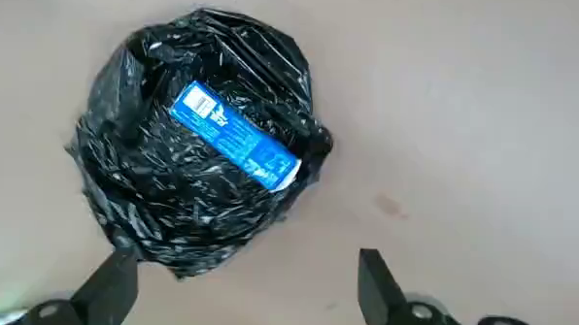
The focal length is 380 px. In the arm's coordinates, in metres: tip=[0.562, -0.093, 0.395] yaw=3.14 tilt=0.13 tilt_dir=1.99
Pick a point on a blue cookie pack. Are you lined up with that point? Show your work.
Blue cookie pack: pixel (237, 136)
Where the gripper would land: (253, 101)
Error right in the picture ≈ -0.021 m
Error up in the picture ≈ -0.037 m
Picture right, in the arm's axes = (cos(yaw), sin(yaw)) = (cos(3.14), sin(3.14)) = (-1.000, 0.002)
Picture up, in the arm's axes = (-sin(yaw), cos(yaw)) = (-0.002, -1.000)
Move = error right × picture right + error up × picture up = -0.021 × (-1.000, 0.002) + (-0.037) × (-0.002, -1.000) = (0.021, 0.037) m
Goal = tip + move = (0.562, -0.093) + (0.021, 0.037) = (0.583, -0.056) m
Length of the move = √(0.021² + 0.037²) = 0.043 m
Lined up (within 0.02 m)? 0.043 ≥ 0.02, so no
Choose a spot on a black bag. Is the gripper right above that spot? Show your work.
Black bag: pixel (152, 175)
Where the gripper would land: (253, 101)
Error right in the picture ≈ -0.154 m
Error up in the picture ≈ -0.110 m
Picture right, in the arm's axes = (cos(yaw), sin(yaw)) = (cos(3.14), sin(3.14)) = (-1.000, 0.002)
Picture up, in the arm's axes = (-sin(yaw), cos(yaw)) = (-0.002, -1.000)
Move = error right × picture right + error up × picture up = -0.154 × (-1.000, 0.002) + (-0.110) × (-0.002, -1.000) = (0.154, 0.110) m
Goal = tip + move = (0.562, -0.093) + (0.154, 0.110) = (0.716, 0.017) m
Length of the move = √(0.154² + 0.110²) = 0.189 m
Lined up (within 0.02 m)? 0.189 ≥ 0.02, so no
